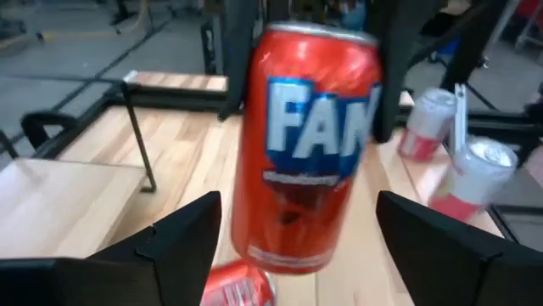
To grasp the red canned beverage near x=430, y=119, the gripper must open about 0.070 meters.
Based on the photo, the length of the red canned beverage near x=430, y=119 is estimated at 0.138 meters.
As the crow flies, the red canned beverage near x=430, y=119 to the can near x=484, y=166 is 0.163 meters.
